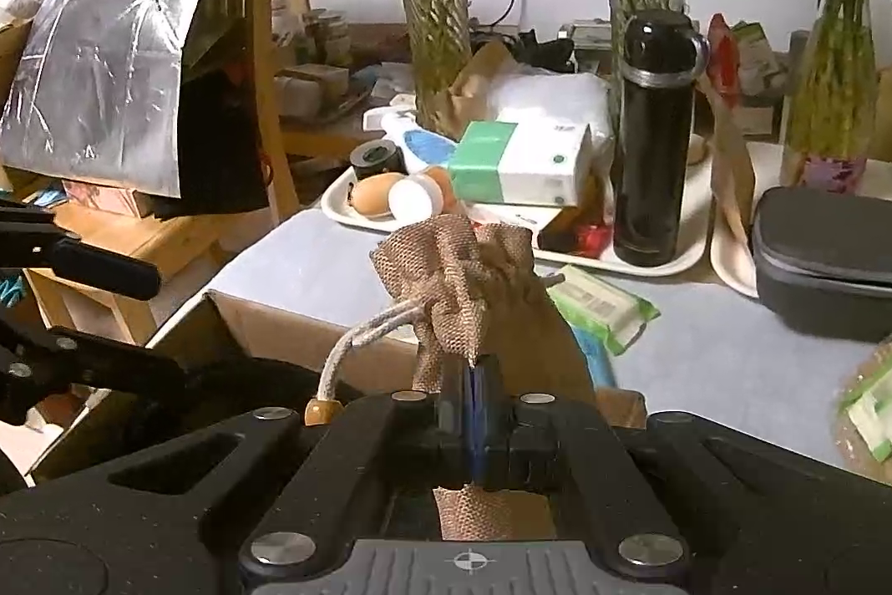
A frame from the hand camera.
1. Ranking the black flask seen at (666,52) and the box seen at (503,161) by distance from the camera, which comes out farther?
The more distant is the box.
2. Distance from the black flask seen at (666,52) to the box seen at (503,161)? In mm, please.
I'd say 206 millimeters.
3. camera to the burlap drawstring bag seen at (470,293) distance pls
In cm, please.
About 14.6 centimeters.
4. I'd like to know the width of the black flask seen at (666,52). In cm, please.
Probably around 6.4 centimeters.
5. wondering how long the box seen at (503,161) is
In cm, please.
It measures roughly 14.1 centimeters.
